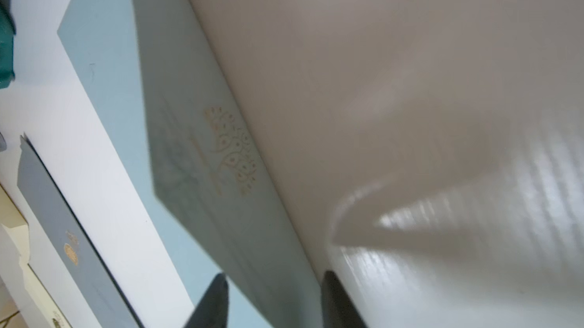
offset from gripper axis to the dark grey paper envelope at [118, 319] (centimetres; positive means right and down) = (-16.1, 18.9)
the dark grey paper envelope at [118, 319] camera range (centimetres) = 27.3
